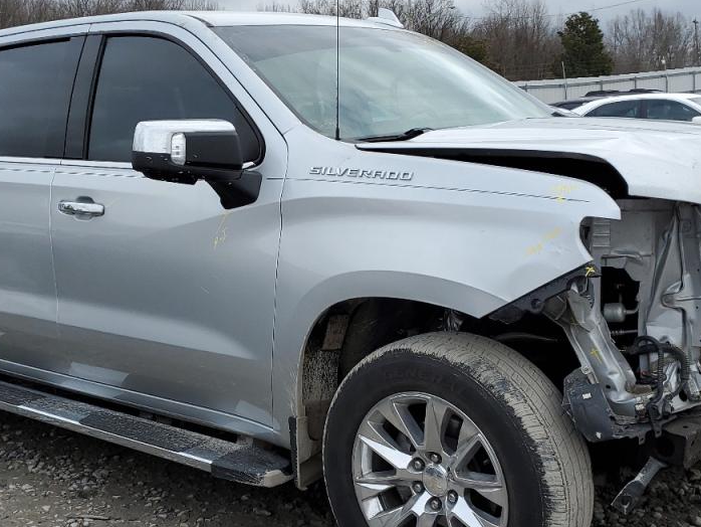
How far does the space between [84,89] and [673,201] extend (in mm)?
2423

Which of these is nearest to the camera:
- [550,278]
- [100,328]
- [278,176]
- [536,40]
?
[550,278]

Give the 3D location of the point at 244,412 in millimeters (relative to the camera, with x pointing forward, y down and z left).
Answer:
(3548, 531, 377)

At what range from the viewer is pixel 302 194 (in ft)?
10.6

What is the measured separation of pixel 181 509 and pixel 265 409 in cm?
89

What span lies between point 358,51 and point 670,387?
1881 millimetres

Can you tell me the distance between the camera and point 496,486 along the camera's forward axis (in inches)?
113

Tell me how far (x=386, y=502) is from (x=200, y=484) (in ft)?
4.46

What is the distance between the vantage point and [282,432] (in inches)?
135

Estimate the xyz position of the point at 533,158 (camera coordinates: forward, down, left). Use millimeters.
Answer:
(2917, -303, -530)

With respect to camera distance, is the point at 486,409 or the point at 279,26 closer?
the point at 486,409

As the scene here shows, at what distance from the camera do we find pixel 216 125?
3203 mm

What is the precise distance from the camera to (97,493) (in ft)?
14.0

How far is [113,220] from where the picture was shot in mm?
3772

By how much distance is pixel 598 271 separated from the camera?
8.90 feet

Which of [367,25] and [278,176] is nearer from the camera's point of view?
[278,176]

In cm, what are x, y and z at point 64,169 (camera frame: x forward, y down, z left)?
(404, -38, 115)

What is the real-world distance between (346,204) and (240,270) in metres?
0.49

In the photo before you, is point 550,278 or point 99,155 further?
point 99,155

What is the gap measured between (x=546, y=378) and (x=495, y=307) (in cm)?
33

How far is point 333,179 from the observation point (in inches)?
125

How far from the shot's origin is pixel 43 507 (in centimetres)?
416

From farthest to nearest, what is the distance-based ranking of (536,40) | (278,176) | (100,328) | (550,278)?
(536,40) → (100,328) → (278,176) → (550,278)
